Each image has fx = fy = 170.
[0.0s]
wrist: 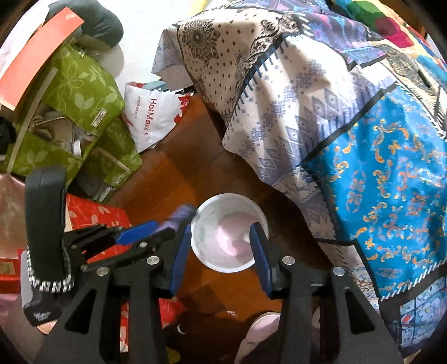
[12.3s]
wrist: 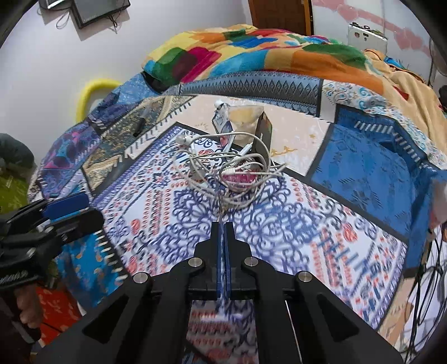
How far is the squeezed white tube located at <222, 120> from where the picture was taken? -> roughly 7.6 inches
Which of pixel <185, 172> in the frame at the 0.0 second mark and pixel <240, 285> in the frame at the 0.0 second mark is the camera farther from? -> pixel <185, 172> in the frame at the 0.0 second mark
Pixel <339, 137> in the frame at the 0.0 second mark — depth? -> roughly 5.4 inches
